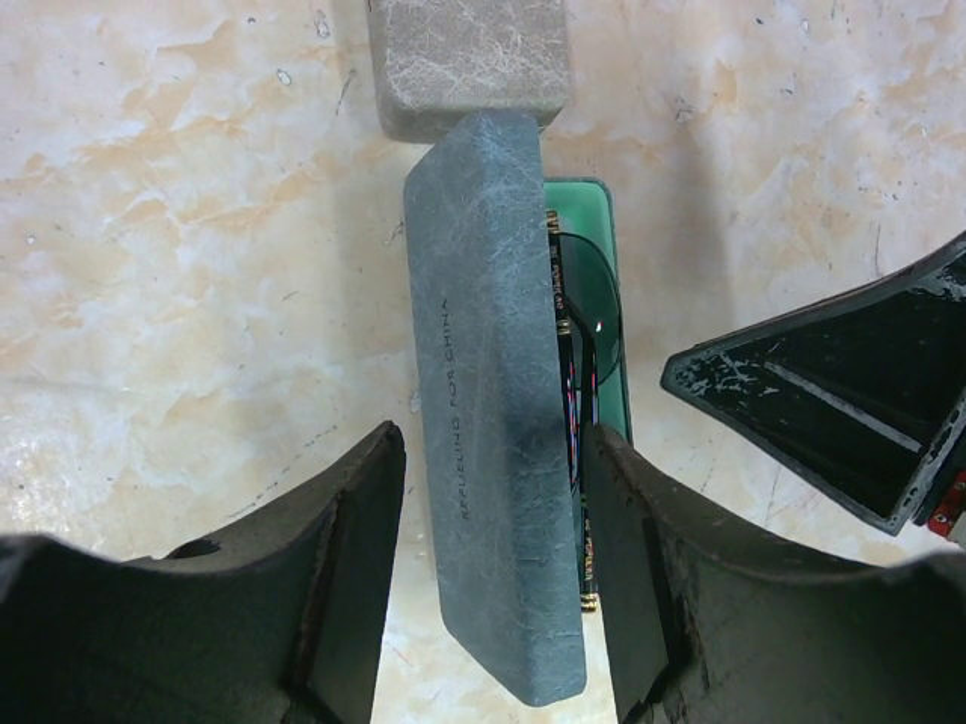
How far are the tips of the gripper jaws from the grey case at (501, 509)? Answer in a sentence. Answer: I estimate 18 mm.
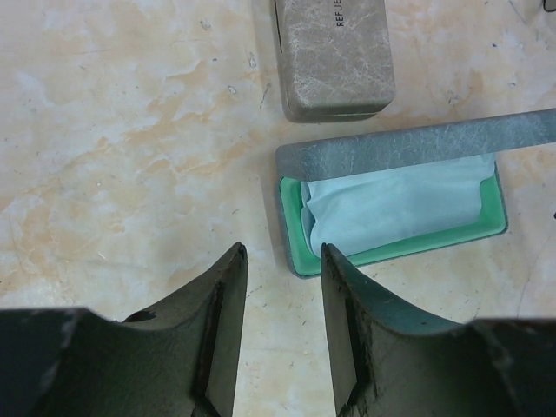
How far are the tips of the gripper jaws from the light blue wiping cloth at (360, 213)? Answer in a sentence. Answer: I estimate 96 mm.
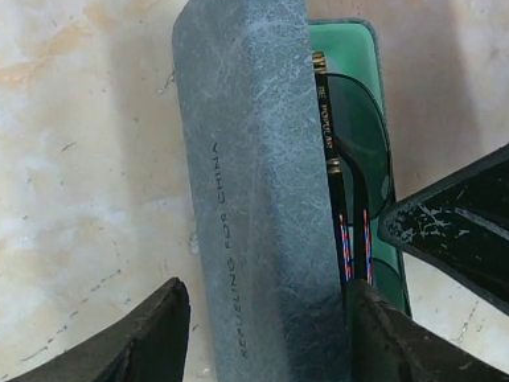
How far are the tips of the gripper jaws from the grey case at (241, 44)? Answer in a sentence. Answer: I estimate 69 mm.
